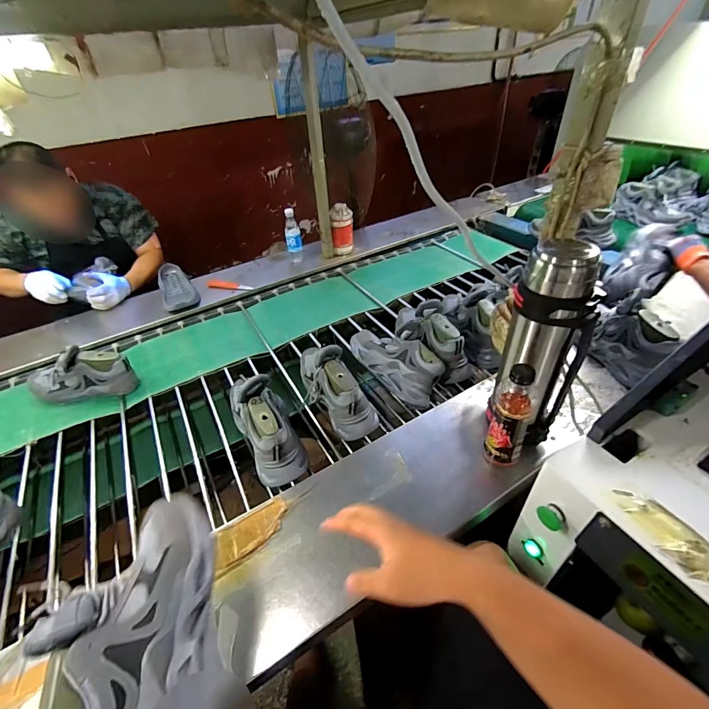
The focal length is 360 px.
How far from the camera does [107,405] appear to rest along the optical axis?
980 mm

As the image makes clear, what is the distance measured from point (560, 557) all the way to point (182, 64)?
1.50 metres

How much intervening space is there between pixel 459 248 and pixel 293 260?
2.365 feet

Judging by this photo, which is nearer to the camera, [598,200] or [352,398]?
[598,200]

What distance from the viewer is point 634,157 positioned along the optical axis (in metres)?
1.85

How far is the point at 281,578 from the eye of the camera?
59.7 cm

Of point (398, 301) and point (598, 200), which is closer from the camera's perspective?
point (598, 200)

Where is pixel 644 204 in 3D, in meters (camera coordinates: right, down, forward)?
(1.253, -0.647, 1.565)

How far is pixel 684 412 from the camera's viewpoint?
60.8cm

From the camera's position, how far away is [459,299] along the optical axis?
1.06 metres

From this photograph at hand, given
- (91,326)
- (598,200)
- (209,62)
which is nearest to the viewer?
(598,200)

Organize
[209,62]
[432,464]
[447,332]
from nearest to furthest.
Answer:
[432,464] < [447,332] < [209,62]

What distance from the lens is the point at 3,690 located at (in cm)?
49.9

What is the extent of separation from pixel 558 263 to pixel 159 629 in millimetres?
701

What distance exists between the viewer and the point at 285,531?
0.65 metres

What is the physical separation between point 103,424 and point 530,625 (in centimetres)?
136.4

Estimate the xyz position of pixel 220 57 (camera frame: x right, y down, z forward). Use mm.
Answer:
(-385, -850, 1038)

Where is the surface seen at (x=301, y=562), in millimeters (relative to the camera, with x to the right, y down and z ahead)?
(-90, 352, 614)

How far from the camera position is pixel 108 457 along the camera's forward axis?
3.905 feet

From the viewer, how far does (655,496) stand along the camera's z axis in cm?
52.0

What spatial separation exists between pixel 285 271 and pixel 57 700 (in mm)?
1319

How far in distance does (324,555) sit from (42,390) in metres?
0.87

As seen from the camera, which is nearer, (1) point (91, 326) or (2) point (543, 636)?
(2) point (543, 636)
